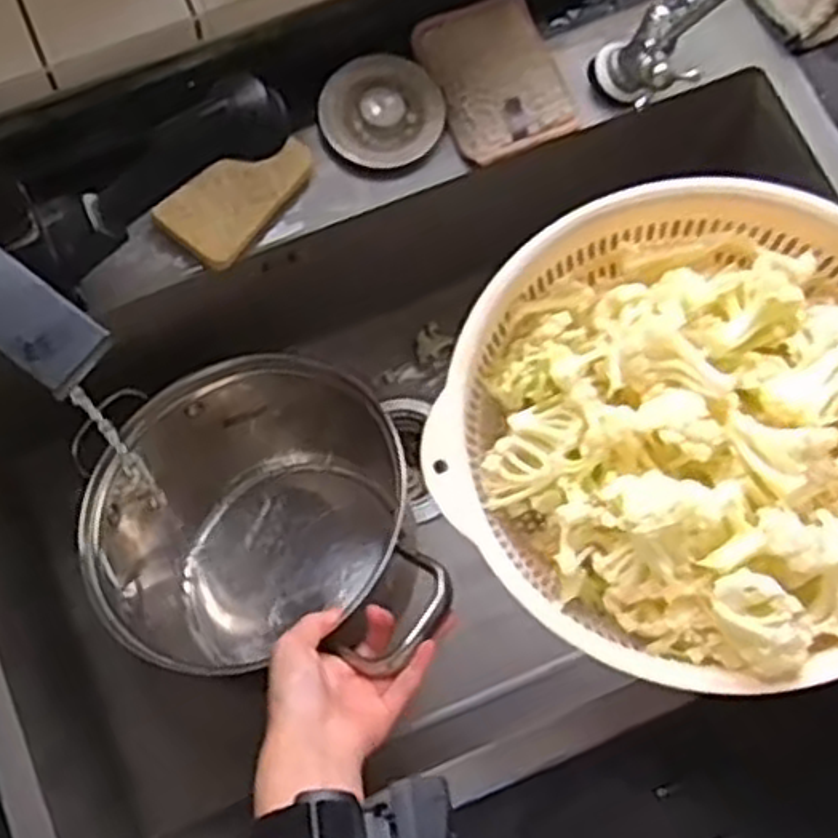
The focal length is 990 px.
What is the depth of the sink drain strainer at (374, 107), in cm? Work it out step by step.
Edge pixels: (317, 114), (446, 114)
Actual size ~ 9.1 cm
Size in pixels = 446 - 317 = 129 px
Depth = focal length * actual size / size in pixels = 990 * 9.1 / 129 = 69.8 cm
